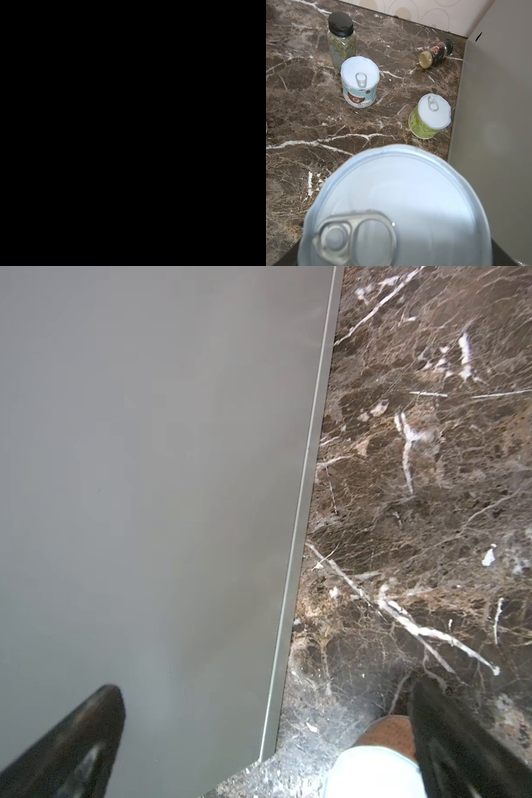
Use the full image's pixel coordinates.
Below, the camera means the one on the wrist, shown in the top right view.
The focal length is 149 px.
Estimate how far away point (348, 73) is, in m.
0.283
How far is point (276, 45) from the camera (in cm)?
33.7
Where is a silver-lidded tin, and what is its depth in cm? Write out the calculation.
Pixel: (397, 195)
Endpoints: (312, 204), (481, 204)
Size in the image = 481 − 312 = 169 px
Actual size ≈ 8.4 cm
Distance = focal length × actual size ÷ size in the image = 149 × 8.4 ÷ 169 = 7.4 cm
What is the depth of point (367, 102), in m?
0.324
